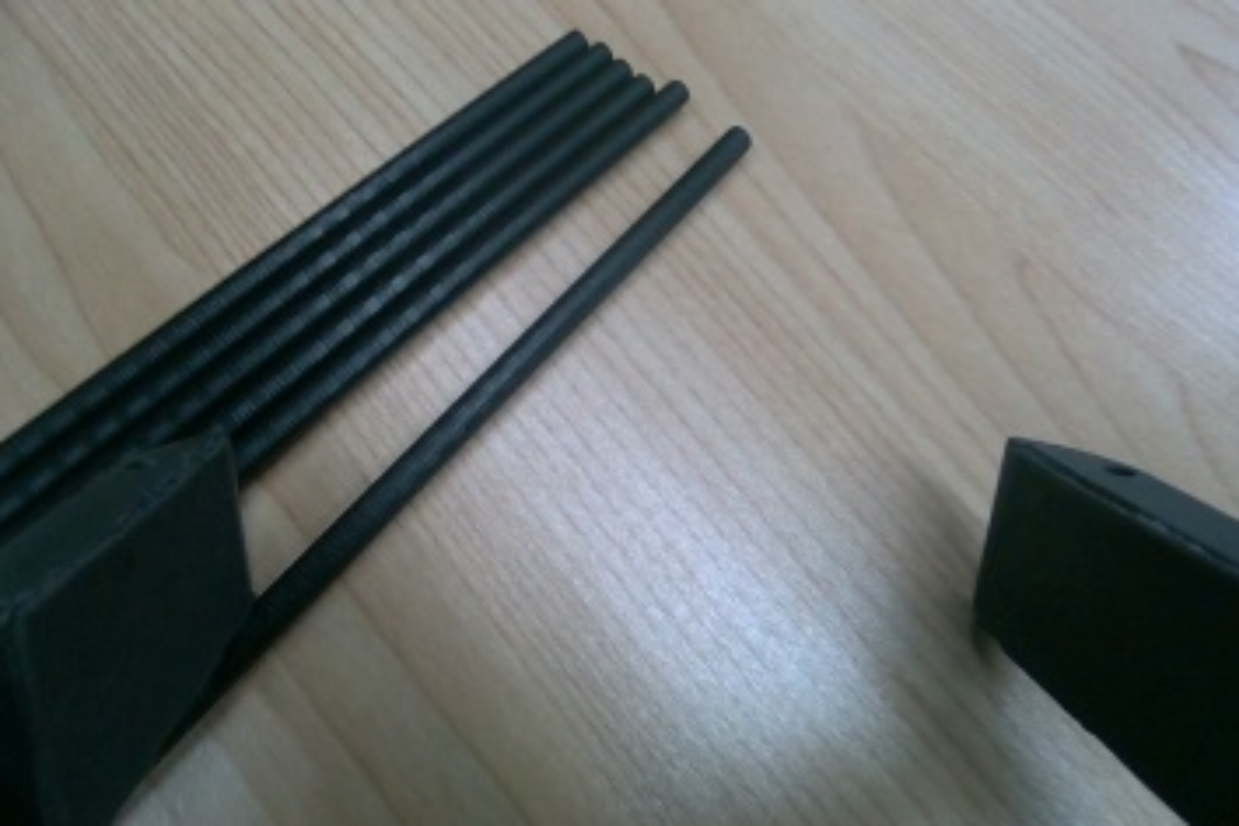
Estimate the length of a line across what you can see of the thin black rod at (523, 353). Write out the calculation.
True span: about 10.6 cm
Endpoints: (222, 666), (740, 130)
Apparent span = sqrt((740 - 222)^2 + (666 - 130)^2) = 745 px
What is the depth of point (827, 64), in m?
0.126
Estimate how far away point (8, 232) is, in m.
0.114
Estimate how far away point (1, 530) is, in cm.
9.5
